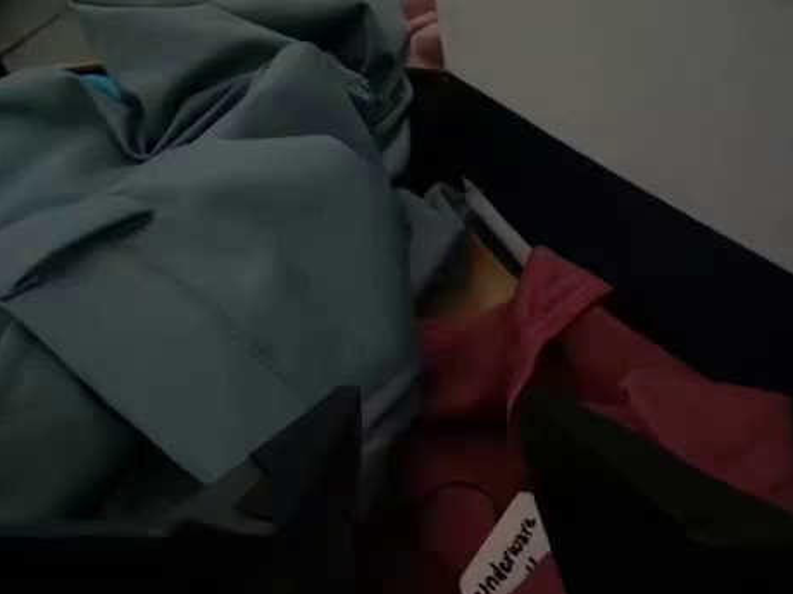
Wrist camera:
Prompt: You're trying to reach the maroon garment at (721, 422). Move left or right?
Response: Right!

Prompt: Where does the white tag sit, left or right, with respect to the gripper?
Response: I'd say right.

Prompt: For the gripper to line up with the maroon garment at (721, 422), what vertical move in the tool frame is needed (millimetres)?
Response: About 21 mm down.

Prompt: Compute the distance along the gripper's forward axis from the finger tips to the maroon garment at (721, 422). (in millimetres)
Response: Roughly 27 mm ahead of the tips.

